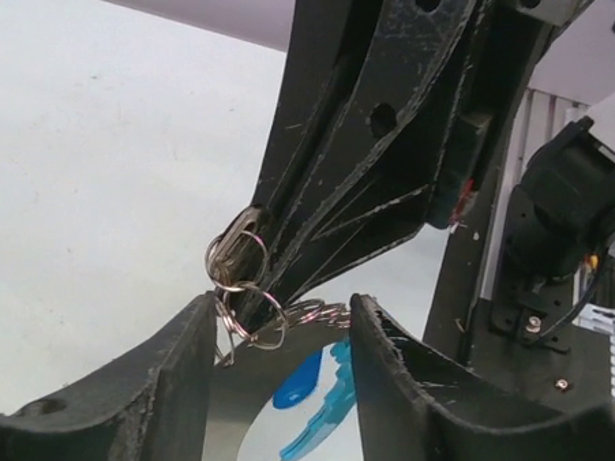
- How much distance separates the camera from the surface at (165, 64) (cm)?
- 69.1 centimetres
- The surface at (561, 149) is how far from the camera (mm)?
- 425 millimetres
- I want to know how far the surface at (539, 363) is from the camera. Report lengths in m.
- 0.453 metres
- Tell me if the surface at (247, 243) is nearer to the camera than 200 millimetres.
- Yes
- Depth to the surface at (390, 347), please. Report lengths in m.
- 0.103 metres
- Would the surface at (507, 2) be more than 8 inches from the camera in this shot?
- No
